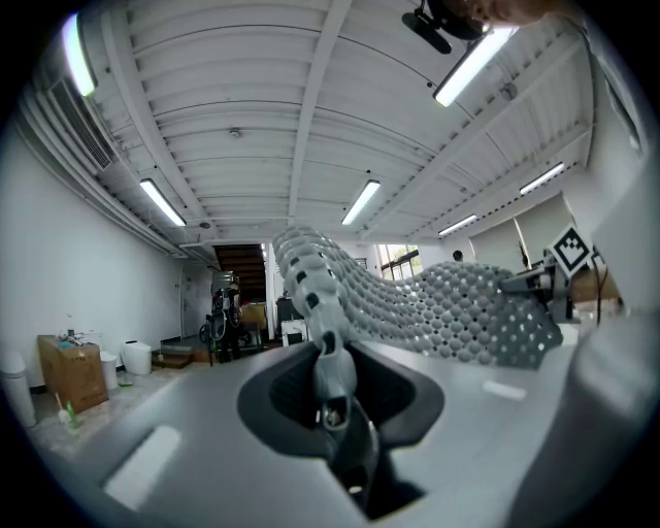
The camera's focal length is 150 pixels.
camera to the spot at pixel [383, 162] distance pls
A rough figure will do. Tell me briefly.

Looks like 1.9 m.

The spot at pixel [446, 178] — depth? A rough figure will do. Tell me briefly.

Close to 2.2 m.

What's the depth of the spot at pixel [258, 199] in this frame? A rough figure will do. Tell me briefly.

The camera is 2.3 m from the spot at pixel [258, 199].

How far is it from the spot at pixel [446, 178] over to the spot at pixel [258, 199]? A rough figure will do. Tell me briefly.

About 3.2 m, straight-line.

Which is the more distant of the spot at pixel [319, 138] and the spot at pixel [459, 183]? Tell me briefly.

The spot at pixel [459, 183], it's more distant.

checking depth order, the spot at pixel [420, 143] or the spot at pixel [227, 185] nearer the camera? Tell me briefly.

The spot at pixel [420, 143] is nearer.

Please determine how far apart the spot at pixel [420, 143] and the spot at pixel [459, 183] are. A rough figure will do. Tell me briefly.

About 1.4 m apart.

How far apart, point to point, are the spot at pixel [227, 185] and the spot at pixel [383, 162]? A rough figure will do. Tell me briefly.

It comes to 2.2 m.

